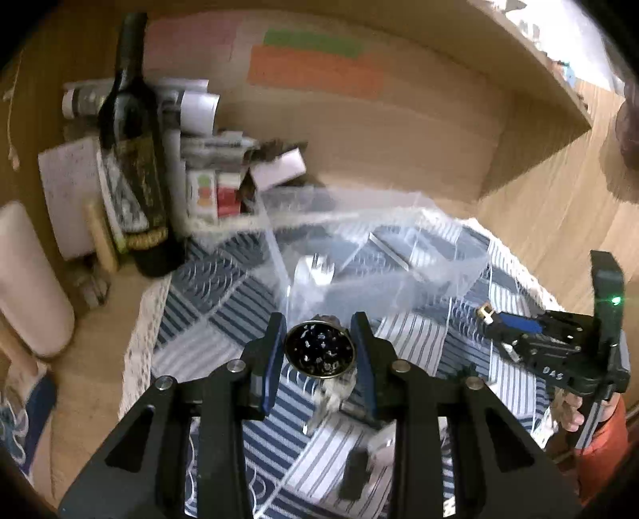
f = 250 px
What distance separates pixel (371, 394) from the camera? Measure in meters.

Roughly 0.068 m.

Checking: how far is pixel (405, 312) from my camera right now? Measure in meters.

Roughly 0.261 m.

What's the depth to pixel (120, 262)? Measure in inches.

Roughly 9.5 in.

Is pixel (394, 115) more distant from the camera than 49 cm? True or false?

False.

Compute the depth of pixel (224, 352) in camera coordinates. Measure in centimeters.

Roughly 19.1 cm.

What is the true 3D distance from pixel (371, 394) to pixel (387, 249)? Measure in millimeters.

Roughly 303 mm.

